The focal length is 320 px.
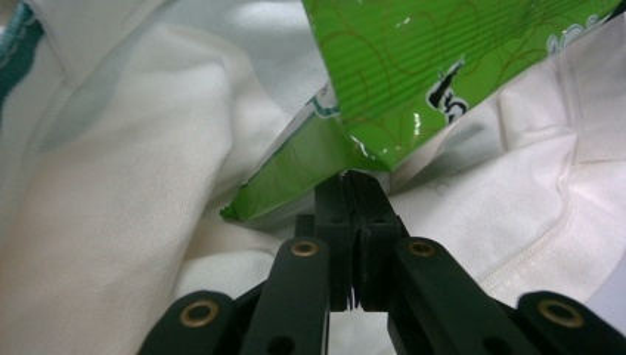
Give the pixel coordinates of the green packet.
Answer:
(443, 67)

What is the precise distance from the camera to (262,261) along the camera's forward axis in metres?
0.122

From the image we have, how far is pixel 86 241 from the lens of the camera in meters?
0.096

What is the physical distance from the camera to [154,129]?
0.377 feet

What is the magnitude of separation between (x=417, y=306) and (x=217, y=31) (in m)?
0.137

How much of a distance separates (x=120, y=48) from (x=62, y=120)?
0.107 ft

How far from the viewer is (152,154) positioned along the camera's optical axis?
110 millimetres

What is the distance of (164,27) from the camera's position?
133 millimetres

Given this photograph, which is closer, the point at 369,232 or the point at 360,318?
the point at 369,232

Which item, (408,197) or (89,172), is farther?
(408,197)

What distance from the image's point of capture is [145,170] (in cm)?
10.8

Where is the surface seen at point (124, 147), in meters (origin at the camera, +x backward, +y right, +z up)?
(-0.108, -0.064, 0.010)

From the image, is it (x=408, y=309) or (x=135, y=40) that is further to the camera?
(x=135, y=40)

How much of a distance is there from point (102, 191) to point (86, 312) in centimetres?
3.6

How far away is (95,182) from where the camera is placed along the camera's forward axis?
0.328 feet

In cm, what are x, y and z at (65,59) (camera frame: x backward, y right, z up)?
(-8.4, -6.5, 3.1)

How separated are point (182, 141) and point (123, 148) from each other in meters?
0.019

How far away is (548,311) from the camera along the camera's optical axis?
0.185ft
